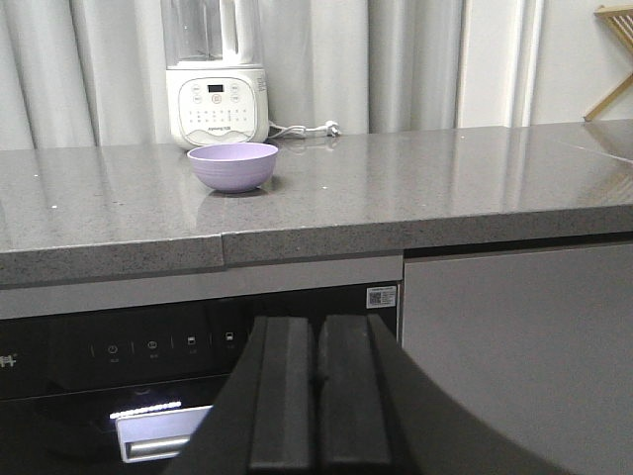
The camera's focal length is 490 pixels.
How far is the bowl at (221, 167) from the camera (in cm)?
69.6
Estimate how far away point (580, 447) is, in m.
0.775
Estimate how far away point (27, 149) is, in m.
1.106
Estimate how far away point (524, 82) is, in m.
1.217
